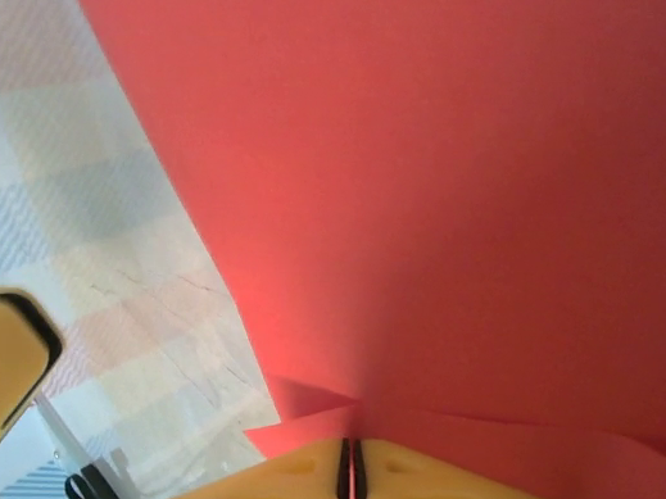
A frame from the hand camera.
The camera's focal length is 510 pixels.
Q: Seen from the camera, which is farther off, the paper at [478, 182] or the point at [145, 488]?
A: The point at [145, 488].
Q: What's the distance from my viewpoint to the point at [64, 23]? Give it in centimeters.
A: Around 12.1 cm.
Q: Estimate the real-world distance between the point at [447, 304] and the paper at [478, 182]. Give it in centimeters.
A: Around 1.7 cm.
Q: Between the point at [598, 204] and the point at [64, 23], how far is it? Give it in centimeters.
A: Around 12.4 cm.
